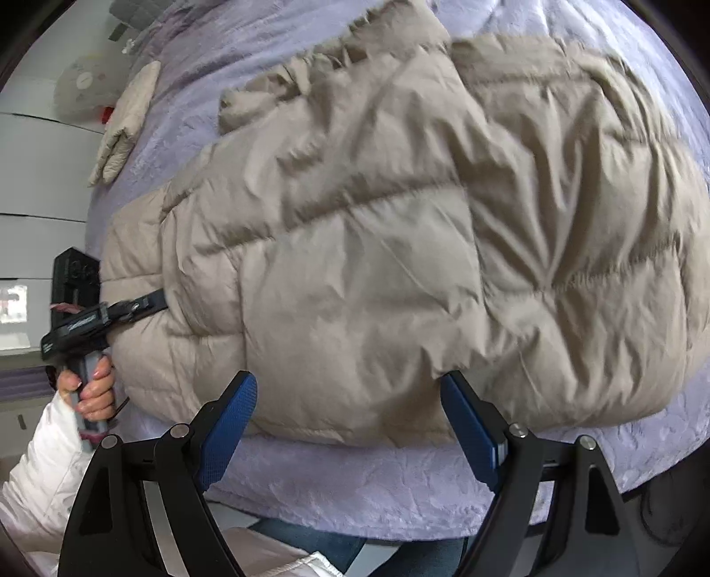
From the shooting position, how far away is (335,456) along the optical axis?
0.186 meters

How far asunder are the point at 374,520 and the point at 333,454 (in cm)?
7.6

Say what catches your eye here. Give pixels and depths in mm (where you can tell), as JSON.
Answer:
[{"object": "beige quilted puffer jacket", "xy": [377, 231]}, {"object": "lavender bed cover", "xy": [377, 484], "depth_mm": 172}]

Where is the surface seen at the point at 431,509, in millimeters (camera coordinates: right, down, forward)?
(67, 160, 154)

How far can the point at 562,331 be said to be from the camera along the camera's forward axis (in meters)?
0.093

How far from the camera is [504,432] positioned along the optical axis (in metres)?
0.064

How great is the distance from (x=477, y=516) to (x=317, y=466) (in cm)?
13.9

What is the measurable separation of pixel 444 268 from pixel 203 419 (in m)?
0.110

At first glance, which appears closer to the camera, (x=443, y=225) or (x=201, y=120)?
(x=443, y=225)

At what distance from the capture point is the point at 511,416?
0.097 m

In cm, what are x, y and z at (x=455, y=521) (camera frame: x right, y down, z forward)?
(8.7, 17.2, 14.5)

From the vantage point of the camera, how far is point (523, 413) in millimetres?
94

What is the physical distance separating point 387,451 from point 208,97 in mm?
539

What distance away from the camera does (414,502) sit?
160mm

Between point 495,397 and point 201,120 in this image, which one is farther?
point 201,120

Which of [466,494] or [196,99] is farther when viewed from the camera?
[196,99]

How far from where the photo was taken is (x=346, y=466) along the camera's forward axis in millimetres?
182

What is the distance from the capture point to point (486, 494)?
5.43 inches
